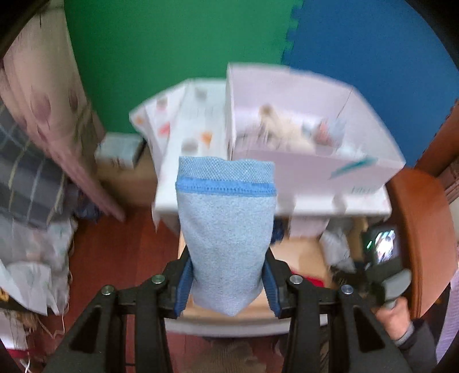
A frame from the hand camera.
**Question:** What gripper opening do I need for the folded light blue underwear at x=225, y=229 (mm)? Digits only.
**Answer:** 47

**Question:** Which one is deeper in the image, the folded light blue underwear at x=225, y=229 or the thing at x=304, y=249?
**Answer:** thing at x=304, y=249

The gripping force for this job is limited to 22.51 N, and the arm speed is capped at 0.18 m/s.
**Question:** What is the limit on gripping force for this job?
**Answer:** The gripping force is limited to 22.51 N.

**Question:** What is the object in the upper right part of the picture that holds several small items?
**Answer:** It is a white, open-topped, box-like container.

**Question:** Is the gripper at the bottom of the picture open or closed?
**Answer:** The gripper is open, with its two fingers apart.

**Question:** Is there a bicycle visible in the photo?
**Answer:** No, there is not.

